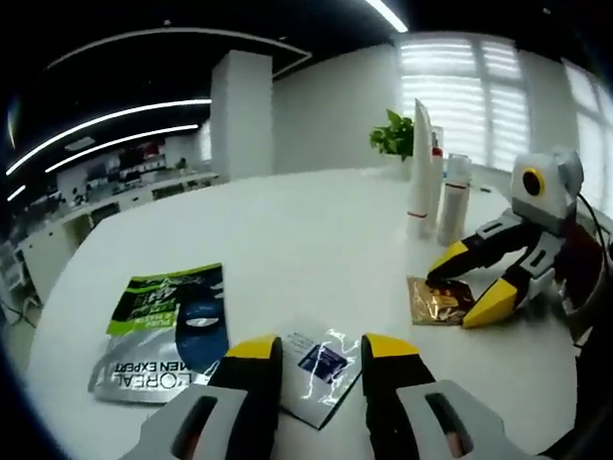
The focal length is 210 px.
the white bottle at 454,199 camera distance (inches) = 8
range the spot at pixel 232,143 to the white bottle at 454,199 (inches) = 108
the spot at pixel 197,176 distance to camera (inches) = 88
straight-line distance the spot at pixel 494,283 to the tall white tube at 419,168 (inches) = 7
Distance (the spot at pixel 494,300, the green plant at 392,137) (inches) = 41
